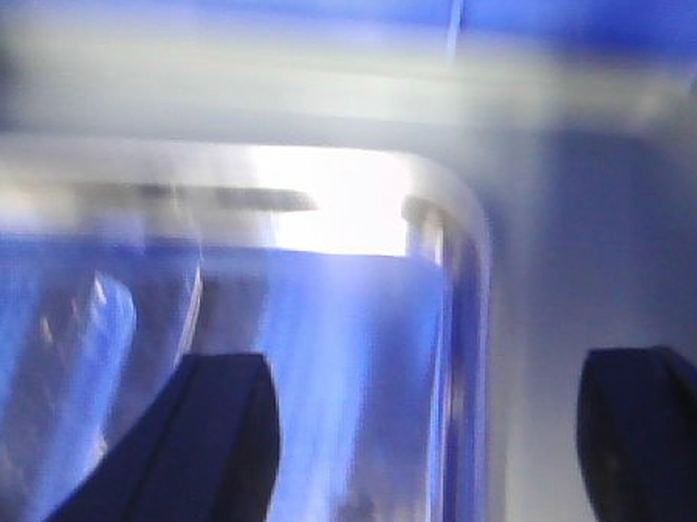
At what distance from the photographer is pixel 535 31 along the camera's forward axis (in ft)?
0.773

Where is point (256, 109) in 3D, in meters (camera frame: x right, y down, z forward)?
(-0.030, -0.049, 0.248)

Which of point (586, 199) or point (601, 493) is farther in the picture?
point (586, 199)

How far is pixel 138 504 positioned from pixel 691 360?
0.169m

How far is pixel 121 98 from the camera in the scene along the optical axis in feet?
0.830

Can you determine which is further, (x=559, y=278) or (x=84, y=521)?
(x=559, y=278)

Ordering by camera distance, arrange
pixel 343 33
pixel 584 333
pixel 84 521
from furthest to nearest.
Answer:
pixel 343 33, pixel 584 333, pixel 84 521

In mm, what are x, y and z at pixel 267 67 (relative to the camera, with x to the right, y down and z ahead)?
(-27, -64, 252)

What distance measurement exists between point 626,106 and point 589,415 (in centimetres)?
16.3

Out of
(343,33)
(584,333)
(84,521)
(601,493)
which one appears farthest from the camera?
(343,33)

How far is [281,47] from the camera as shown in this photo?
0.825 ft

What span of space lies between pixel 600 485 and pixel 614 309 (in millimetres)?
120

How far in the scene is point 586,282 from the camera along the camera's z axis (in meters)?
0.216

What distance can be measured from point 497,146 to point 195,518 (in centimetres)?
17.8

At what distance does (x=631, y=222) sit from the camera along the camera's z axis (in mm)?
225

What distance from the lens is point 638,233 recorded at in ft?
0.734

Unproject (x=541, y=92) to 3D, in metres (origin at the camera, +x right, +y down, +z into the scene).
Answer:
(0.062, -0.054, 0.241)

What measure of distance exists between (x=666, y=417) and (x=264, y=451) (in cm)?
5.4

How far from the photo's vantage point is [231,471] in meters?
0.092

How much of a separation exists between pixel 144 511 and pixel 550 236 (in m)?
0.164

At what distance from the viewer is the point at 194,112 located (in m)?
0.249

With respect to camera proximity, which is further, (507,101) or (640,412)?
(507,101)

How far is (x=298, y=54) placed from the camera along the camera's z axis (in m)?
0.251
